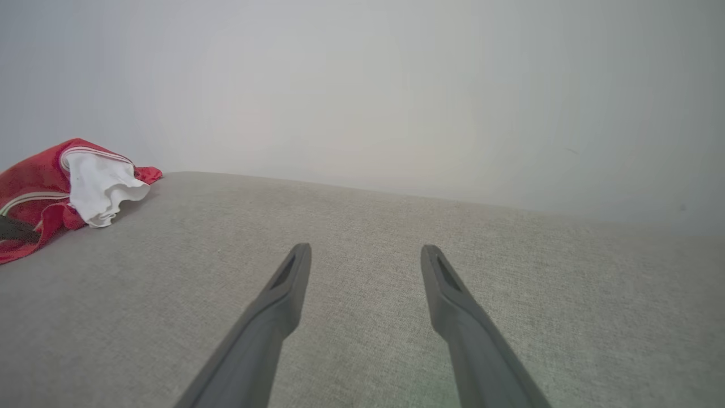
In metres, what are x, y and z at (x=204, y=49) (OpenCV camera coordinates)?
(-0.301, -0.297, 0.531)

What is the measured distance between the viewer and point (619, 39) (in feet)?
0.979

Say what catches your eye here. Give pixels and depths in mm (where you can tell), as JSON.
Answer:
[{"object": "garment", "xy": [39, 186]}, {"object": "pale wall", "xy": [396, 85], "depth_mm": 421}]

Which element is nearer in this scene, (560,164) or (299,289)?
(299,289)

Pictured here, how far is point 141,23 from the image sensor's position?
0.559 m

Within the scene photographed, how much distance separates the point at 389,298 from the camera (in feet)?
0.605

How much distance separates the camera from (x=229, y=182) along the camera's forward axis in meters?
0.413

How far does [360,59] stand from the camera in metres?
0.423

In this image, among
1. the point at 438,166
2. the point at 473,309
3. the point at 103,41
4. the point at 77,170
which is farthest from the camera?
the point at 103,41

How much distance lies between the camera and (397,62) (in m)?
0.404

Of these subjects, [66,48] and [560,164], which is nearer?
[560,164]

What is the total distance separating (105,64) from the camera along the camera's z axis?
2.143 ft

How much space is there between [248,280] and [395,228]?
5.17 inches

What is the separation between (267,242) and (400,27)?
0.334 meters

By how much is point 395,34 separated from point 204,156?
49.6 cm

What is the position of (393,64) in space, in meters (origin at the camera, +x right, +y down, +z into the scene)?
(0.048, -0.203, 0.408)

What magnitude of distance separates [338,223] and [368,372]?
5.88 inches

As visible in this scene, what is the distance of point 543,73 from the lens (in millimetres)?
343
